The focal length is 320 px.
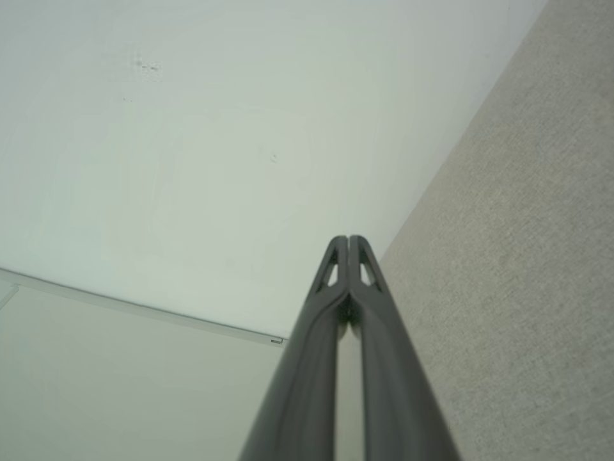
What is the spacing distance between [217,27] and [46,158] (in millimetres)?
498

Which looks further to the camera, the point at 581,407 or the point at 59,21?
the point at 59,21

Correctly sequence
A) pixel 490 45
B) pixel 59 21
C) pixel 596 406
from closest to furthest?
1. pixel 596 406
2. pixel 490 45
3. pixel 59 21

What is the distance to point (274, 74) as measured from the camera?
1.800 feet

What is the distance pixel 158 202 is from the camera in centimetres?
76.2

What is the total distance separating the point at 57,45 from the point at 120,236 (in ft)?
1.39

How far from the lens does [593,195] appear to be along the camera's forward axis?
0.16m

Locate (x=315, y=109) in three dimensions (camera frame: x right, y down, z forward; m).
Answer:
(0.017, -0.220, 0.572)

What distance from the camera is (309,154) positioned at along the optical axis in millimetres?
628

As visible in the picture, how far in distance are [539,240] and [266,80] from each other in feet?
1.66

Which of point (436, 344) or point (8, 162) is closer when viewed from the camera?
point (436, 344)

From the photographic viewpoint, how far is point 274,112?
23.24 inches

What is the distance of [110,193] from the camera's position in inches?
29.58

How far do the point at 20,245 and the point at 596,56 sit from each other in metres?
1.21

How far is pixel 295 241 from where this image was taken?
0.78 meters

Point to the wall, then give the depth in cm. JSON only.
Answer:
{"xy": [160, 161], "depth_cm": 69.4}

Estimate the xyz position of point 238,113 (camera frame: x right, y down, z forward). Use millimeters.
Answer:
(-127, -220, 604)

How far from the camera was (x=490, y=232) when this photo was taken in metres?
0.25

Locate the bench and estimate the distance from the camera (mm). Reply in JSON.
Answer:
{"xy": [577, 255], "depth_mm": 164}
